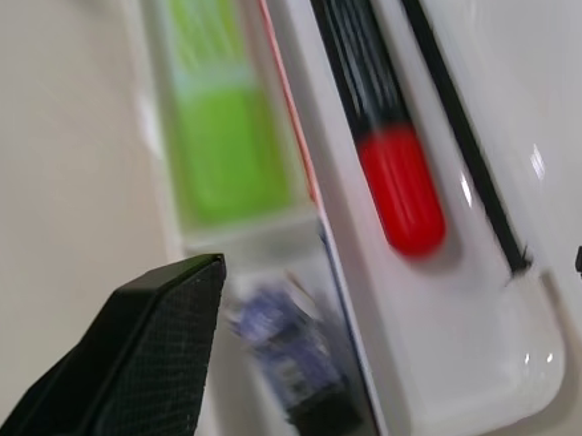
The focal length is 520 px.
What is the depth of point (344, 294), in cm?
13.4
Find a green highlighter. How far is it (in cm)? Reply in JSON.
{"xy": [227, 169], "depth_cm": 14.4}
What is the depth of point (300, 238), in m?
0.14
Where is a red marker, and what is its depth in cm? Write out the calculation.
Position in the image: (389, 150)
Opposite edges: (339, 90), (393, 72)
Span in the image = √((393 - 339)² + (90 - 72)²) = 57 px
Physical span ≈ 1.7 cm
Distance from the camera = focal length · physical span / span in the image = 520 · 1.7 / 57 = 15.5 cm
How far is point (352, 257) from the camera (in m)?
0.14
